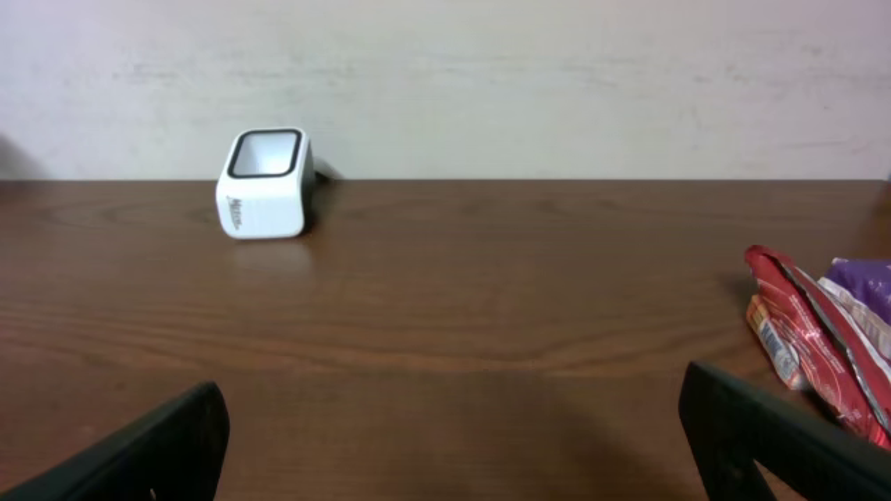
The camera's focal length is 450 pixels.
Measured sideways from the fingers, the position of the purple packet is 30.3 cm right.
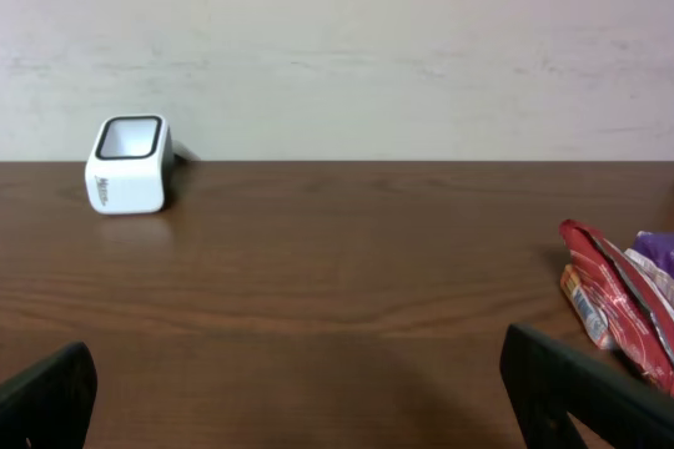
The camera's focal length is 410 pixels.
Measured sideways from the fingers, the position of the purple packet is 30.3 cm right.
